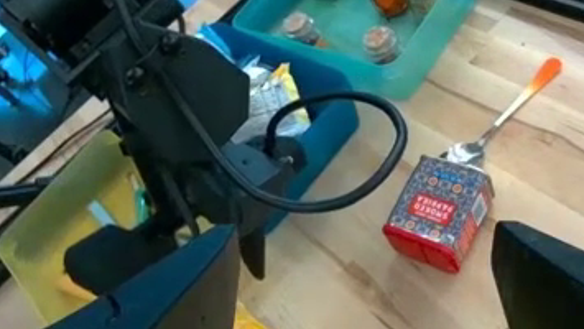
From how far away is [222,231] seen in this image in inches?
4.08

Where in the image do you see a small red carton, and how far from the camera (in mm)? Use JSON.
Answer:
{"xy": [441, 211], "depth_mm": 436}

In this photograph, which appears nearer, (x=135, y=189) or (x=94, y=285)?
(x=94, y=285)

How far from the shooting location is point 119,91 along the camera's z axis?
0.28m

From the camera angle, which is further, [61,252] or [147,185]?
[61,252]

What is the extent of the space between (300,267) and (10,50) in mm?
2661

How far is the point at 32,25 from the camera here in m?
0.31

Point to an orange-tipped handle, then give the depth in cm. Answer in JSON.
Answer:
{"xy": [512, 112], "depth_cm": 50.5}

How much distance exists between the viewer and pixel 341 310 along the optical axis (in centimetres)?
47.7

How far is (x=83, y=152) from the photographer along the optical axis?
661 mm

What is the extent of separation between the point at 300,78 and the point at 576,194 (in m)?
0.31

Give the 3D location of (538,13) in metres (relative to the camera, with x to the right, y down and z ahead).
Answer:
(0.266, -0.162, 0.557)

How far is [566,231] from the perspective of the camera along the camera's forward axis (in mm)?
425

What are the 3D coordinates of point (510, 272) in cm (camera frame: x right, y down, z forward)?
(4.4, 2.2, 10.6)

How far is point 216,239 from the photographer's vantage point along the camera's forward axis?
0.10 meters

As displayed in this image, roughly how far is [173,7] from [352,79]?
0.29m

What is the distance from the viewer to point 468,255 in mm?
451

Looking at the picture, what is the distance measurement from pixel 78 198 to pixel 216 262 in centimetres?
63.9

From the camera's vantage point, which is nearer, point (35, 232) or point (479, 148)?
point (479, 148)
